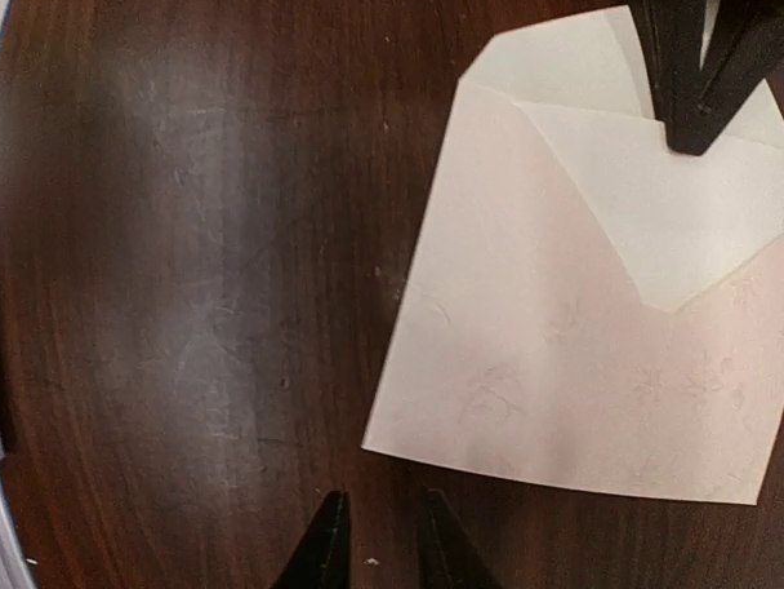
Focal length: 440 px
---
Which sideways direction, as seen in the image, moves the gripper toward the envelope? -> Right
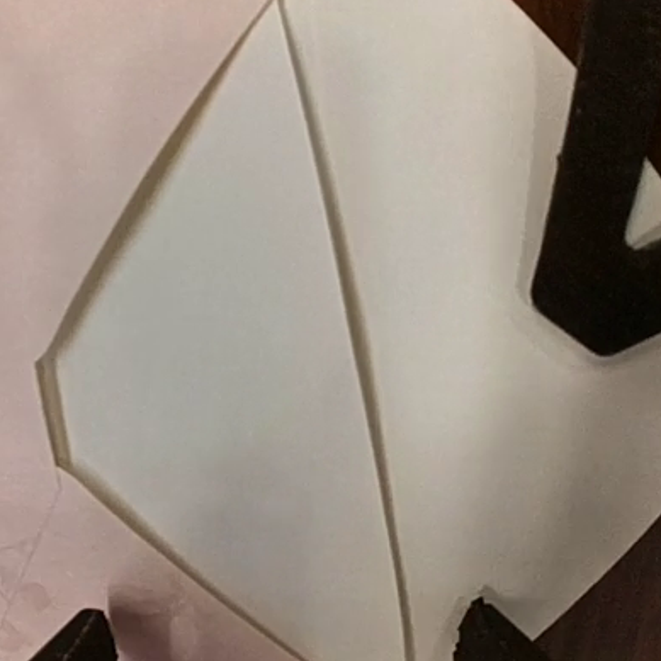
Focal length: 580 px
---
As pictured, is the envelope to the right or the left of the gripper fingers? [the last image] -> Left
